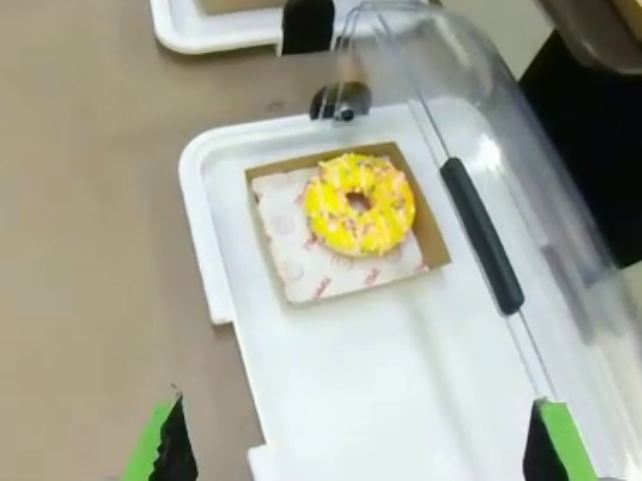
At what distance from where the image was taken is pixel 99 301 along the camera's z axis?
0.483 m

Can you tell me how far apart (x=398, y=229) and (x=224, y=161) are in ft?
0.544

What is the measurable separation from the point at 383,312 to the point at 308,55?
298 mm

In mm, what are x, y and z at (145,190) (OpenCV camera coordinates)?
(-157, -45, 537)

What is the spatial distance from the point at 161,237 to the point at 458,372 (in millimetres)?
274

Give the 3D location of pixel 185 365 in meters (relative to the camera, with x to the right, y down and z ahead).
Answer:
(-0.106, 0.098, 0.468)

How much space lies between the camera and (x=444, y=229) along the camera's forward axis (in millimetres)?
551

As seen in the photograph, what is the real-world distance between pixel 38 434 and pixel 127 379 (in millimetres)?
84

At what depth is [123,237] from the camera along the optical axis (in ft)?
1.684

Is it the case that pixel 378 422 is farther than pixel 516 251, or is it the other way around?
pixel 516 251

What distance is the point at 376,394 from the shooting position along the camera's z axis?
47.1 centimetres

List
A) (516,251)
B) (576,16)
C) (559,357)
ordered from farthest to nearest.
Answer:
(516,251)
(559,357)
(576,16)

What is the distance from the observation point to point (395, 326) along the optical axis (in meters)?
0.500

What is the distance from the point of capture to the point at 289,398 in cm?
46.0

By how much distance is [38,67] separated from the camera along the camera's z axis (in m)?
0.590

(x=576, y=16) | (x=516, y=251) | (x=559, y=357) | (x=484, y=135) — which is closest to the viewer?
(x=576, y=16)

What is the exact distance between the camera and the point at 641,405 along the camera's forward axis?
46.3 centimetres

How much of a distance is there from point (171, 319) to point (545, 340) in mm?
318

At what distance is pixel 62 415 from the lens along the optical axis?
1.428ft

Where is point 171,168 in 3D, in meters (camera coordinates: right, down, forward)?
(-0.137, -0.066, 0.552)

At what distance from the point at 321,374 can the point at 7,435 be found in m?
0.254
